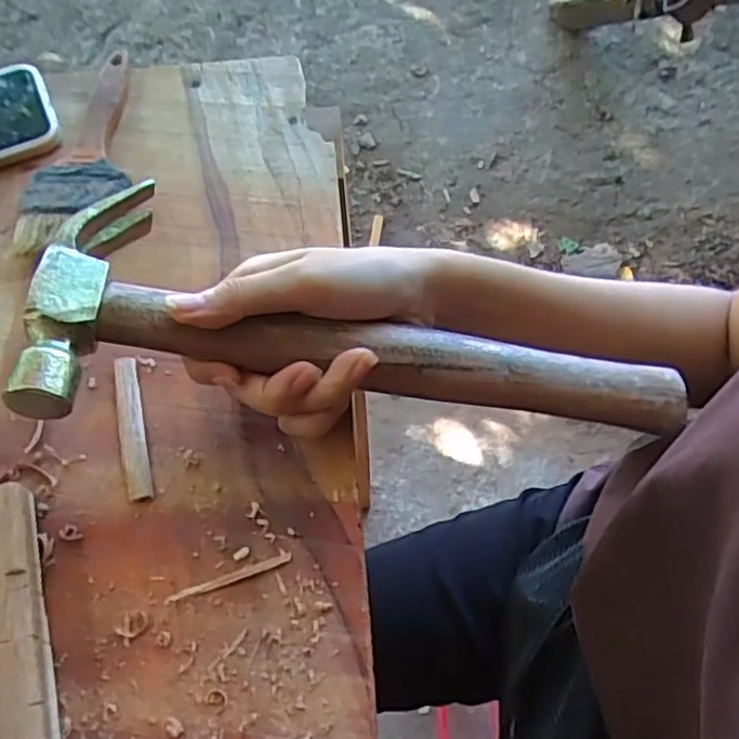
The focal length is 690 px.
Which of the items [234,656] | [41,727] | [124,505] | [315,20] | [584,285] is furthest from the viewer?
[315,20]

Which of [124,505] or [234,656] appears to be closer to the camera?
[234,656]

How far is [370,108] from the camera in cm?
153.6

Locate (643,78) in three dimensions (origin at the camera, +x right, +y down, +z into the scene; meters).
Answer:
(0.608, -0.646, 1.539)

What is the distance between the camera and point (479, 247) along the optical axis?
1452 mm

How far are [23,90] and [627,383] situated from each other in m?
0.415

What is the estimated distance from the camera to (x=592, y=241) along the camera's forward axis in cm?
143.6

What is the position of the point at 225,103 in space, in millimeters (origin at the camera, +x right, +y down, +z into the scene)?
(-95, -176, 458)

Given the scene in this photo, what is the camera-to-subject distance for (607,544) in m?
0.338

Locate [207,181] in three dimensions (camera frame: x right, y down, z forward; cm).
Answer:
(-10.0, -11.6, 42.8)

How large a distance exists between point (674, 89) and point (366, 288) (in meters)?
1.520

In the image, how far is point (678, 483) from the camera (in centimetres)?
29.5

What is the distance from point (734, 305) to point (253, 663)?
34.1 cm

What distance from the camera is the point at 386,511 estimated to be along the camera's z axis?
1.224 meters

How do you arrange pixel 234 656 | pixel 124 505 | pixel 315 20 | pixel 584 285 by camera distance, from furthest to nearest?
1. pixel 315 20
2. pixel 584 285
3. pixel 124 505
4. pixel 234 656

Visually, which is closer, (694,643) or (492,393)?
(694,643)

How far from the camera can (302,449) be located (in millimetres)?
343

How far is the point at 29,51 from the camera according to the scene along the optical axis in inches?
65.16

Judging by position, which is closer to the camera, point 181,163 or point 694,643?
point 694,643

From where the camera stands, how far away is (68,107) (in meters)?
0.462

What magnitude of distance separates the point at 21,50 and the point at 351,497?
1.733 metres

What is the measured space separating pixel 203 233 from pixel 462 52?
1.387 metres

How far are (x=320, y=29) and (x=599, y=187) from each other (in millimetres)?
749
